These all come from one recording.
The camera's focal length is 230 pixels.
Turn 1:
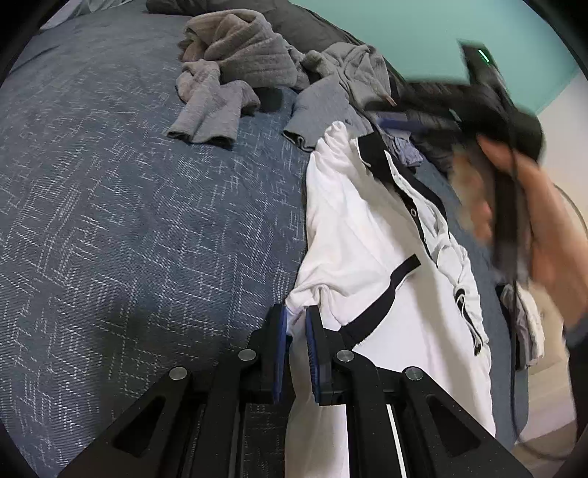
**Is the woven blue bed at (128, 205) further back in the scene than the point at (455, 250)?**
no

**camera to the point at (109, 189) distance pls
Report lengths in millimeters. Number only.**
91

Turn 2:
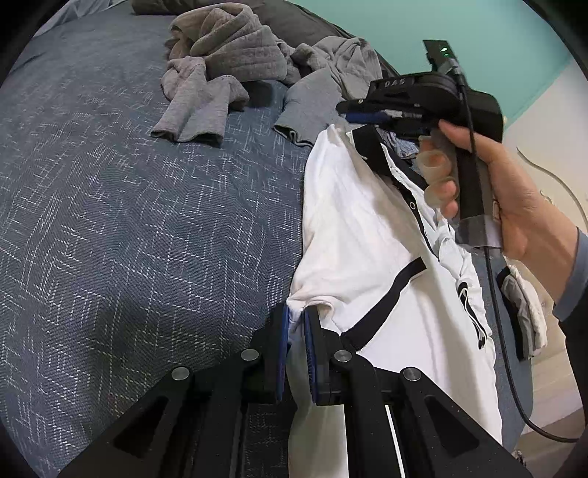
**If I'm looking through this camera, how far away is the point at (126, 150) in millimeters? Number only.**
102

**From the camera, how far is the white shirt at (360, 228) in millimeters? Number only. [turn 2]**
178

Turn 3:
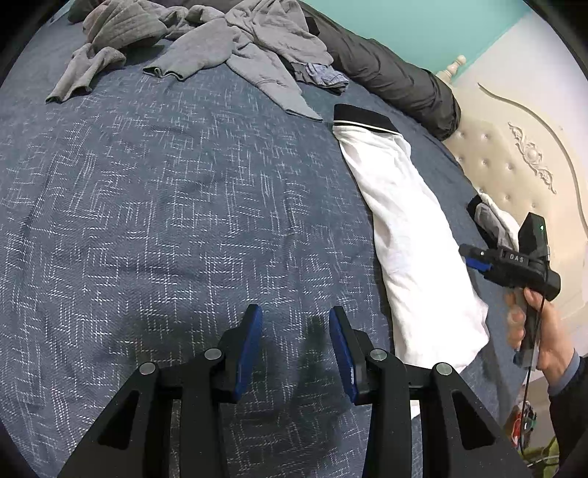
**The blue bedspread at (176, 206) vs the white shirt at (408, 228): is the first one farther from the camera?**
no

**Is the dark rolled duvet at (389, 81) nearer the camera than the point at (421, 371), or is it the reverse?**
point at (421, 371)

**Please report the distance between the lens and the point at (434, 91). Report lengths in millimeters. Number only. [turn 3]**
720

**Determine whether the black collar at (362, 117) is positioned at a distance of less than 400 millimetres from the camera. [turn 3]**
yes

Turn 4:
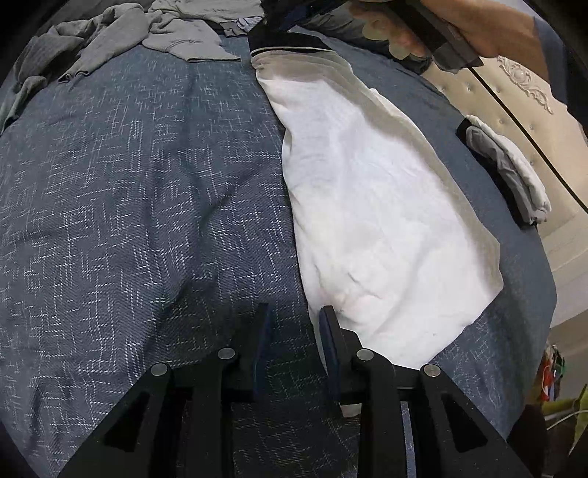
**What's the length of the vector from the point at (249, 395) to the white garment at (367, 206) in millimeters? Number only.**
130

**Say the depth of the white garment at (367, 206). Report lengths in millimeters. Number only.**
145

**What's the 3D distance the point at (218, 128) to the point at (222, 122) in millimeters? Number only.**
7

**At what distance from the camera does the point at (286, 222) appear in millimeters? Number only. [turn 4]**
130

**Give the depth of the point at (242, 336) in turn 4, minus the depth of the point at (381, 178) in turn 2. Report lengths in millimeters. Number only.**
-180

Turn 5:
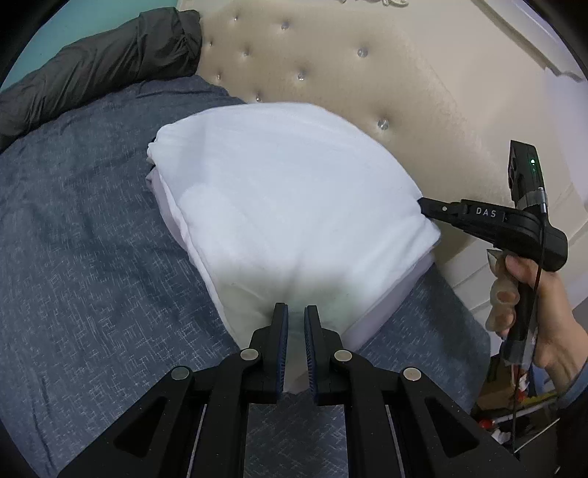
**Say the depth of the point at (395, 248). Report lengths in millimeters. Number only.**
161

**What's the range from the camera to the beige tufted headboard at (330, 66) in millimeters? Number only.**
293

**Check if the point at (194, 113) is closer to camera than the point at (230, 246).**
no

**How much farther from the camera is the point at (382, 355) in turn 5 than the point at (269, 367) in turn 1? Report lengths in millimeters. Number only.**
166

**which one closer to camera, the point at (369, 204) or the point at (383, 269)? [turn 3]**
point at (383, 269)

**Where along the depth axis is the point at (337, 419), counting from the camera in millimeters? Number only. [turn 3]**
112

